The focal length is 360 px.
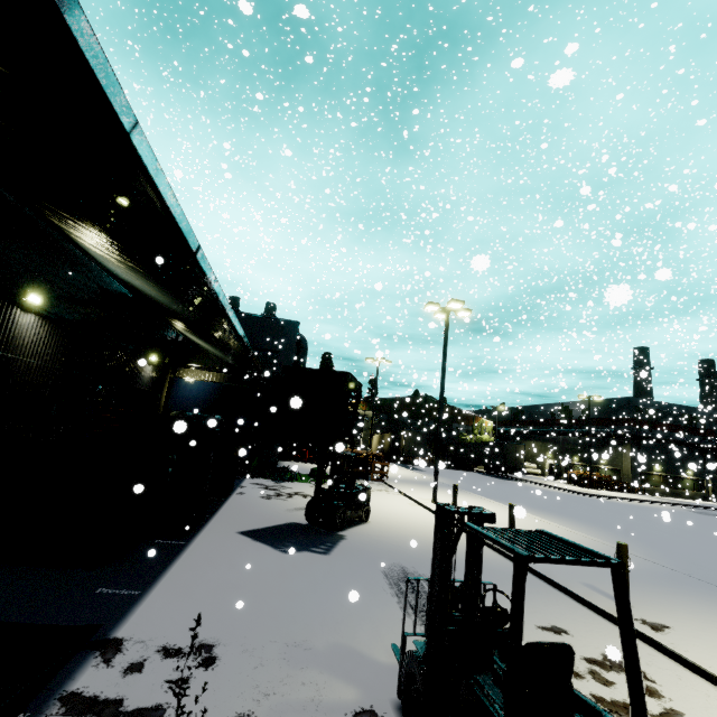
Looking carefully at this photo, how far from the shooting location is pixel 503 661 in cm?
368

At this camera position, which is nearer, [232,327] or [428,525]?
[232,327]

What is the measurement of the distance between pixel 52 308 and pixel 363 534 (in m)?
12.2

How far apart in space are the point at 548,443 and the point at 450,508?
192 ft

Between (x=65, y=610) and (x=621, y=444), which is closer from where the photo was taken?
(x=65, y=610)

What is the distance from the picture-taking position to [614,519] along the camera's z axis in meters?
20.8

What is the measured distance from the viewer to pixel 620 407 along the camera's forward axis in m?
43.6

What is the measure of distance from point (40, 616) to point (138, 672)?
6.46 ft

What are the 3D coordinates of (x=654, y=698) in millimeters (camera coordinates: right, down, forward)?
(3865, 4435, 4676)

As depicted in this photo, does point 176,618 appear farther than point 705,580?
No

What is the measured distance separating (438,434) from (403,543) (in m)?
7.92

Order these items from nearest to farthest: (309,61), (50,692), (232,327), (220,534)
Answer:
(50,692)
(309,61)
(220,534)
(232,327)

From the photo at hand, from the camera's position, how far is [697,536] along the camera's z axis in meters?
18.5

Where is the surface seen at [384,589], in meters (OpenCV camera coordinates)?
(0.52, 4.53, 7.03)

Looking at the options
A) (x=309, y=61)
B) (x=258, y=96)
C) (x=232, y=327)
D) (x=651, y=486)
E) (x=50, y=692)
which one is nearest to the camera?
(x=50, y=692)

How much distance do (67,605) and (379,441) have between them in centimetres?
4542

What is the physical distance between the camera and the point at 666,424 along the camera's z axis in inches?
1694

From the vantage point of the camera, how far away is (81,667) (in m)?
3.99

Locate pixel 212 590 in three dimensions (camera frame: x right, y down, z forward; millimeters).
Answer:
(-2495, 3967, 6117)

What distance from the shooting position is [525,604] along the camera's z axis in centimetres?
715

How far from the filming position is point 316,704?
388 centimetres

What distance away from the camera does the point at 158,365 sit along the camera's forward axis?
20.9 metres

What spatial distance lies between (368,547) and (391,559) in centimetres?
95
